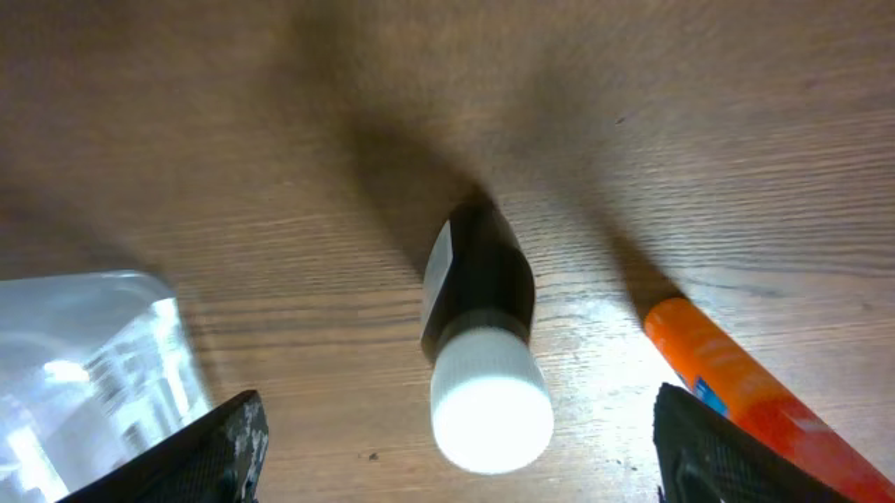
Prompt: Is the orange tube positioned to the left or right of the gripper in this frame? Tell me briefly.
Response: From what I can see, right.

